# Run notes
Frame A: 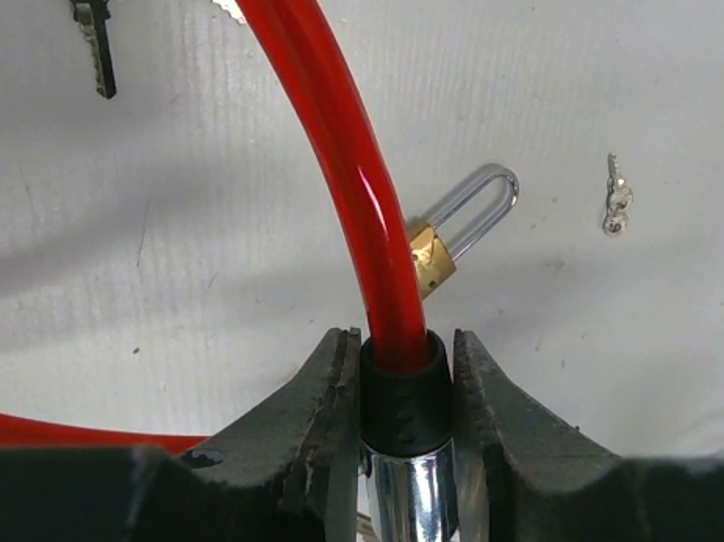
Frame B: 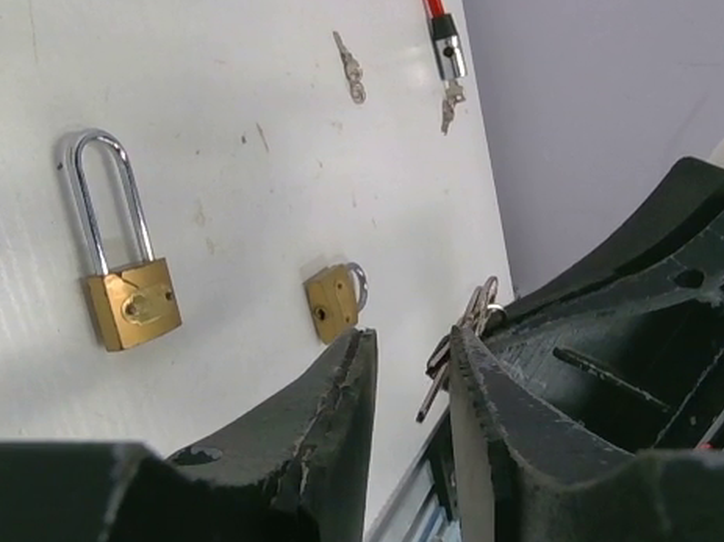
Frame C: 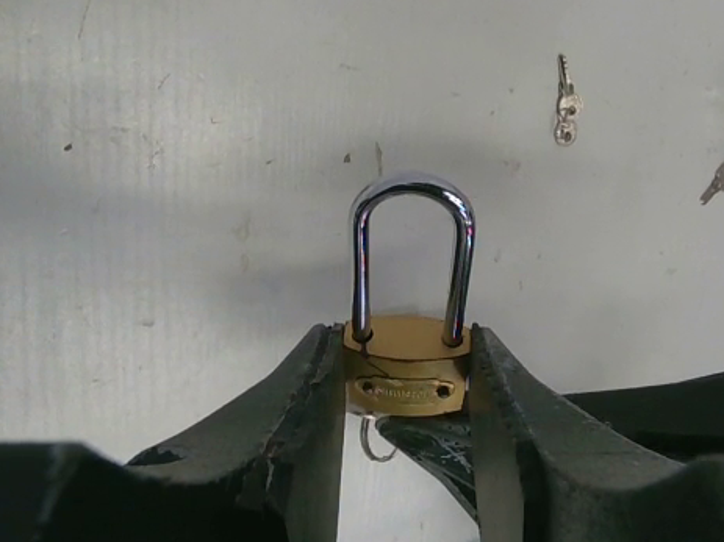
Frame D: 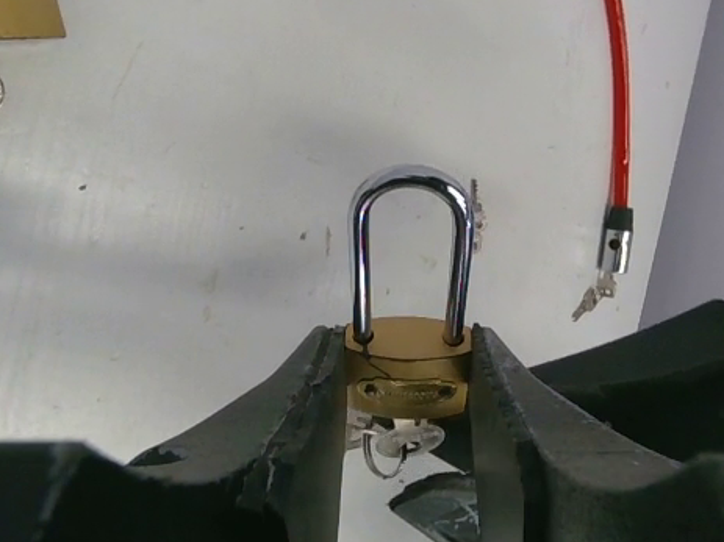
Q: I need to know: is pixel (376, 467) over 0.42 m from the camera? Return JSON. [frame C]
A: {"value": false}
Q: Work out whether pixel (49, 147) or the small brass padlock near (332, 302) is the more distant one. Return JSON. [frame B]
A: {"value": "small brass padlock near (332, 302)"}
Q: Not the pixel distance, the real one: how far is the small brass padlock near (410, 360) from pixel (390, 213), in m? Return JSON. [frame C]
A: {"value_m": 0.145}
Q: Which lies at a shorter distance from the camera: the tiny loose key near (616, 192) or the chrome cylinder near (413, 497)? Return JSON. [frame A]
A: {"value": "chrome cylinder"}
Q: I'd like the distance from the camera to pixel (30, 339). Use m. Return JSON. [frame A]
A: {"value_m": 0.211}
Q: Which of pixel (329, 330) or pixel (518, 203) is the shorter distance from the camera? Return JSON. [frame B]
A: {"value": "pixel (329, 330)"}
